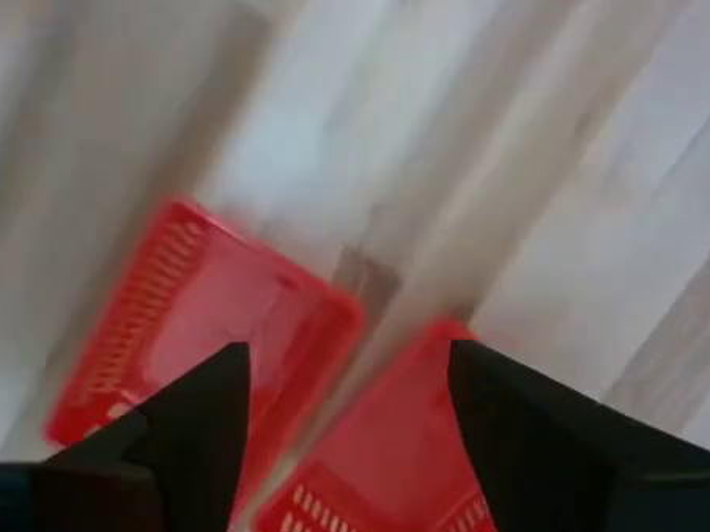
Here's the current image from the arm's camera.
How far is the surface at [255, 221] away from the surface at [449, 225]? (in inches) 4.3 in
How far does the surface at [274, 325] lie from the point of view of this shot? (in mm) 300 mm
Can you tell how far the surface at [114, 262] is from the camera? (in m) 0.297 m
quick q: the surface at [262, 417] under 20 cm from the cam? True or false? false
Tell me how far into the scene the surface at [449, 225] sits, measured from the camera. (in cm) 29.2 cm
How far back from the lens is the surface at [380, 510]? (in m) 0.314 m
